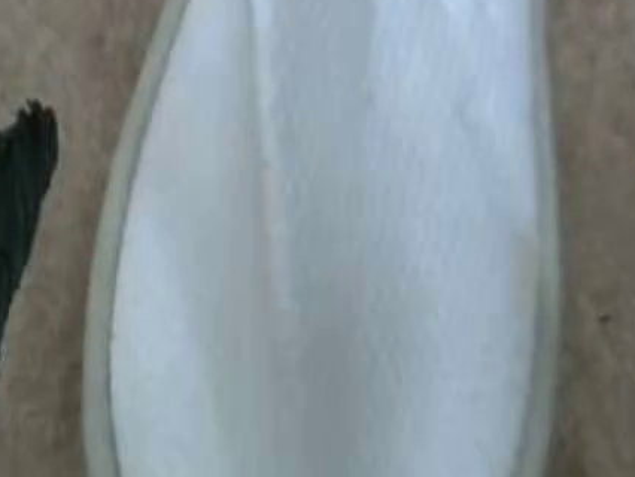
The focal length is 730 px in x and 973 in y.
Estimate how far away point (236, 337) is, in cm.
15.7
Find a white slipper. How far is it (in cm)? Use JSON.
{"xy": [368, 194], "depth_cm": 16.4}
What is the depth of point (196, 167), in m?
0.17
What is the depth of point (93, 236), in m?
0.19
